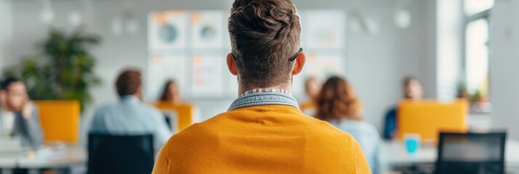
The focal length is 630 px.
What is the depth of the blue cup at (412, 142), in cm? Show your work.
Edges: (412, 133), (412, 154)
Physical size ≈ 14.8 cm
Size in pixels = 154 - 133 = 21 px
Depth = focal length * physical size / size in pixels = 630 * 14.8 / 21 = 444.0 cm
